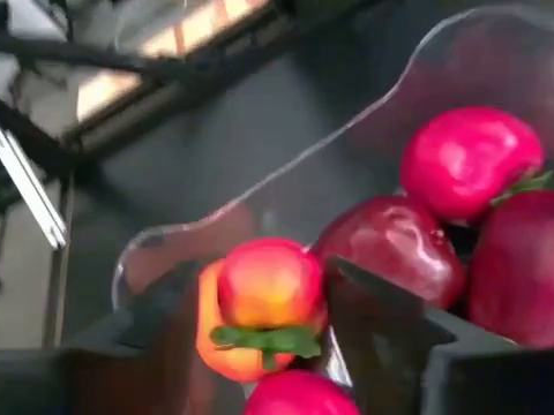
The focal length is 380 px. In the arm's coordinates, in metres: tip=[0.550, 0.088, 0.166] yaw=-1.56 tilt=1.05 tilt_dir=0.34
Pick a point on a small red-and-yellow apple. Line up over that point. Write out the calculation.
Small red-and-yellow apple: pixel (267, 289)
Spot straight below the gripper: (271, 273)
Error right in the image ≈ 0.003 m
Error up in the image ≈ -0.009 m
Image right, in the arm's axes = (cos(yaw), sin(yaw)) = (cos(-1.56), sin(-1.56)) = (0.011, -1.000)
Image up, in the arm's axes = (-sin(yaw), cos(yaw)) = (1.000, 0.011)
Move = error right × image right + error up × image up = 0.003 × (0.011, -1.000) + (-0.009) × (1.000, 0.011) = (-0.009, -0.003) m
Target = tip + move = (0.550, 0.088) + (-0.009, -0.003) = (0.541, 0.085) m
Length of the move = √((-0.009)² + (-0.003)²) = 0.009 m
Already lined up (within 0.02 m)? 0.009 < 0.02, so yes
